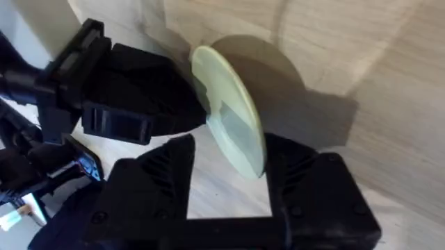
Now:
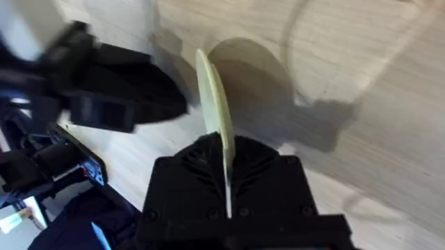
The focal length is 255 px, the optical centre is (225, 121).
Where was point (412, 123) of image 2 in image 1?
[411, 110]
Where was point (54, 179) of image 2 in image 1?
[50, 176]
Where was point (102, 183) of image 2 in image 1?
[98, 179]
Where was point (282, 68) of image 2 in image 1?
[276, 55]
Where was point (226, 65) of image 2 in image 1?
hidden
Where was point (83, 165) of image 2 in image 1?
[78, 161]
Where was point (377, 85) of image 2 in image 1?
[375, 71]
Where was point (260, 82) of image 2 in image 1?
[253, 71]
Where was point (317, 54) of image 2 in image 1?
[312, 40]
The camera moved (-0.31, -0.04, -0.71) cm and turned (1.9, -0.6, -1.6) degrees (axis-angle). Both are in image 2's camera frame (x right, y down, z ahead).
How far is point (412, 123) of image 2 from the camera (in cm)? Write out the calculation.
Match in image 1: (411, 110)
Lens distortion: small
Corrected for the turn = (411, 110) rotated by (-1.9, 0.6, 1.6) degrees = (415, 124)
Parallax in x = 415 - 412 = 3 px, too small to triangulate
Depth by eye ≈ 16.3 cm
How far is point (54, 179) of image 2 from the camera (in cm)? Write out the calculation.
Match in image 1: (50, 176)
Lens distortion: small
Corrected for the turn = (50, 176) rotated by (-1.9, 0.6, 1.6) degrees = (51, 180)
Parallax in x = 51 - 54 = -3 px, too small to triangulate
Depth by eye ≈ 50.9 cm
